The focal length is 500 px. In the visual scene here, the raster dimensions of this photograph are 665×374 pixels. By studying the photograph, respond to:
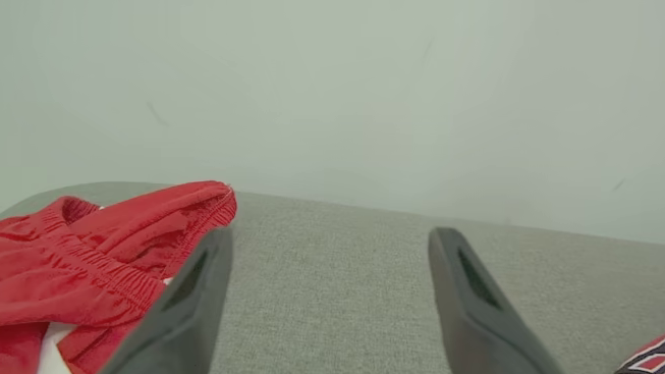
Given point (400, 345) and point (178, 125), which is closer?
point (400, 345)

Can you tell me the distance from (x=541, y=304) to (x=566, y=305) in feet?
0.053

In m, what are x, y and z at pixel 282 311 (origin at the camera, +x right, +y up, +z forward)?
(-0.029, -0.071, 0.284)

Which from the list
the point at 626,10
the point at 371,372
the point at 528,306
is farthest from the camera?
the point at 626,10

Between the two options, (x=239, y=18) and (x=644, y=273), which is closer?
(x=644, y=273)

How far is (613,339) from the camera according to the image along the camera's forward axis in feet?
0.935

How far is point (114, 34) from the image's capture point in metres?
0.550

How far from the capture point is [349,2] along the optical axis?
0.530 m

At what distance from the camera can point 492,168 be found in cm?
59.0

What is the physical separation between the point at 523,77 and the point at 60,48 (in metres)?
0.521

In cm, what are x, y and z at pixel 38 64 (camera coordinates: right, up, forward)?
(-34.2, 14.2, 56.4)

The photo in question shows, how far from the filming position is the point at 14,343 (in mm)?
217

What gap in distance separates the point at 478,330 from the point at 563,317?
259 mm

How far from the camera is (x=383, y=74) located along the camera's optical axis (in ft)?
1.824

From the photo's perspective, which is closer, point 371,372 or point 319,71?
point 371,372

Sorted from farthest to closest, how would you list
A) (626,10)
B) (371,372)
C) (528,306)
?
(626,10) > (528,306) > (371,372)

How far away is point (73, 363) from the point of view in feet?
0.750

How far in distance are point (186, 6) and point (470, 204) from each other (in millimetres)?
397

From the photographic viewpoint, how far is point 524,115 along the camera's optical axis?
56.6 centimetres

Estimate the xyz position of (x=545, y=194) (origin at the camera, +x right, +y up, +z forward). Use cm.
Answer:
(25.3, -0.9, 60.0)

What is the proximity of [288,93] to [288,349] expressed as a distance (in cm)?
36.5

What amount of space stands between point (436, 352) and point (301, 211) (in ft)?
0.623

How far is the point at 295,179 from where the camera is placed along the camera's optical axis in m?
0.604
